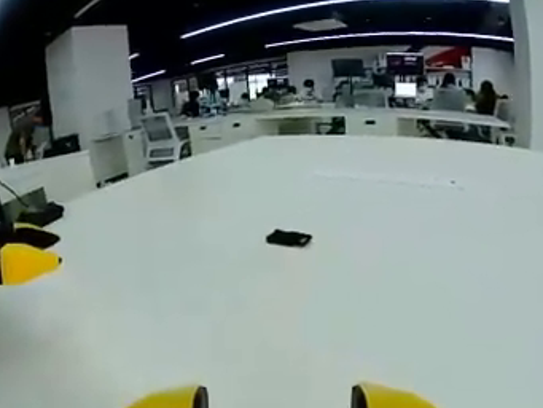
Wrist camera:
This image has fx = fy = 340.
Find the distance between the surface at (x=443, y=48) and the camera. 4.61 m
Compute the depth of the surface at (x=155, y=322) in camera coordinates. 0.22 m
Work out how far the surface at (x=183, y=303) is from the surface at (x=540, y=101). 2.28 m
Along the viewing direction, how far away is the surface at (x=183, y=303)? 0.24 m
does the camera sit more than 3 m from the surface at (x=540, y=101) no
